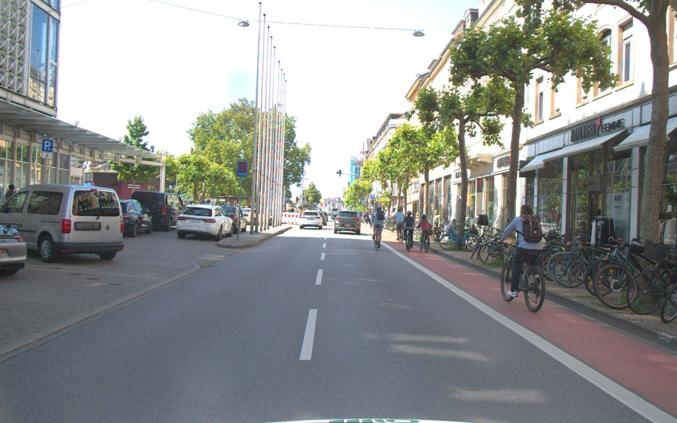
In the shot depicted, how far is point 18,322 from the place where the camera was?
7.42m

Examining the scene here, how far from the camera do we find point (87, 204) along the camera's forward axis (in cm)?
1419

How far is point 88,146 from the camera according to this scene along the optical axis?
30994 mm

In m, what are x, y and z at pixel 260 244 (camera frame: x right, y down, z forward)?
(-3.81, 1.56, 25.78)

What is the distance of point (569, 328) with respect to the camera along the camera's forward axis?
8180 millimetres

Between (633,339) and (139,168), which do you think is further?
(139,168)

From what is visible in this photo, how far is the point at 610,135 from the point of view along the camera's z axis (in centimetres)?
2038

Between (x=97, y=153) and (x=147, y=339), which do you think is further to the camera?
(x=97, y=153)

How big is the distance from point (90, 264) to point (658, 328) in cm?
1221

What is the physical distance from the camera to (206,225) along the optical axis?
24.2 meters

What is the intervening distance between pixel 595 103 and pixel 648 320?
16.0 m

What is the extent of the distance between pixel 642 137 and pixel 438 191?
119 feet

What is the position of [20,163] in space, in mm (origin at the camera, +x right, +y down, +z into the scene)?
(-14147, -1851, 24875)

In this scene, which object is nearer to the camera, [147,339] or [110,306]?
[147,339]

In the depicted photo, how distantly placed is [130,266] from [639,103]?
16.6 meters

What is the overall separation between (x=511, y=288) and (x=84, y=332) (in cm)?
735

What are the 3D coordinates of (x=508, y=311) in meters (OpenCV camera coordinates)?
(2.75, 1.65, 9.54)

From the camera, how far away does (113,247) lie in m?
13.9

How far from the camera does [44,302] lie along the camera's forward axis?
29.2 ft

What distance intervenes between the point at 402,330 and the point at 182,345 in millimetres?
2784

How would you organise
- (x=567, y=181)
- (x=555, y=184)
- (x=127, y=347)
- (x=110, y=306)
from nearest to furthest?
(x=127, y=347) → (x=110, y=306) → (x=567, y=181) → (x=555, y=184)

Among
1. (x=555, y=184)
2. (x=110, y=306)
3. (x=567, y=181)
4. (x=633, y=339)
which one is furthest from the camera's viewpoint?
(x=555, y=184)

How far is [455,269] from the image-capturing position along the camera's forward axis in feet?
55.6
